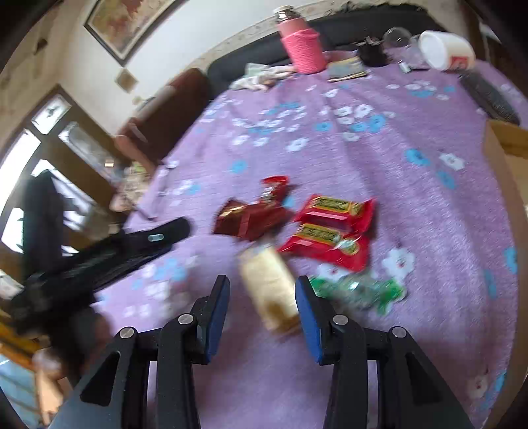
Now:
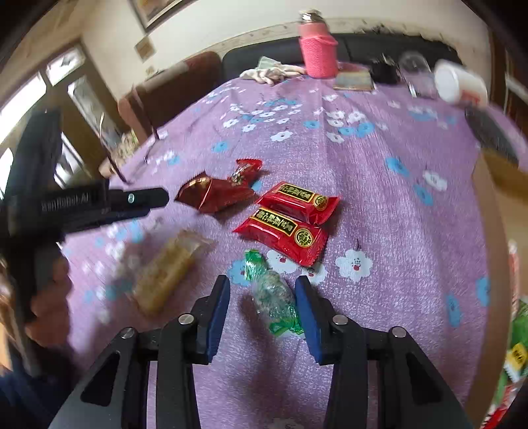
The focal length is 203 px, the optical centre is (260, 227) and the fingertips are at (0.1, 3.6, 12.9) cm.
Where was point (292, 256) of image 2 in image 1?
[343, 265]
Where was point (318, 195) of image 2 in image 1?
[355, 202]
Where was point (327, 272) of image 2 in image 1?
[377, 274]
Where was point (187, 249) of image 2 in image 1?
[237, 277]
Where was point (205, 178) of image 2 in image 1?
[239, 206]
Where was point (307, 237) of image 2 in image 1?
[352, 245]
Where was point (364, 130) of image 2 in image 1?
[376, 124]
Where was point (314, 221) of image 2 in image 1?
[356, 229]
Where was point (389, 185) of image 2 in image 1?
[415, 179]
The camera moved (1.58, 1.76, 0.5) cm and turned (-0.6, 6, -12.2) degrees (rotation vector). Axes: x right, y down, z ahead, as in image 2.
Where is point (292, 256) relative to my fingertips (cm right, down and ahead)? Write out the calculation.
Same point in image 1: (343, 265)
Lens distortion: too large to triangulate
Estimated depth ≈ 13.4 cm
Right of the camera = (x − centre x) × depth ÷ focal length = (292 − 260) × 13.4 ÷ 203 = 2.1 cm
Down from the camera = (y − centre y) × depth ÷ focal length = (256 − 227) × 13.4 ÷ 203 = 1.9 cm
From the fingertips = (right, down, depth) − fingertips = (2.1, 1.9, 13.4) − (0.1, 3.6, 12.9) = (2.0, -1.7, 0.5) cm
If I closed now, would that point be between the fingertips? maybe
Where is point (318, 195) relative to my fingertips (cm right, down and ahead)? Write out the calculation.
Same point in image 1: (355, 202)
Lens distortion: small
With the camera's turn undone = (355, 202) rotated by (0.6, -6, 12.2) degrees = (334, 219)
Disparity in y = 219 − 195 = 24 px
Pixels from centre = 219 − 227 = -8 px
Depth = (focal length × move down − pixels from centre × move ahead) ÷ disparity = (203 × 1.76 − (-8) × 0.5) ÷ 24 = (357.28 − (-4)) ÷ 24 = 361.28 ÷ 24 = 15.1 cm
Right of the camera ≈ 4.4 cm
Down from the camera ≈ -2.5 cm
From the fingertips = (right, down, depth) − fingertips = (4.4, -2.5, 15.1) − (0.1, 3.6, 12.9) = (4.3, -6.1, 2.2) cm
If I closed now, would that point be between the fingertips? no
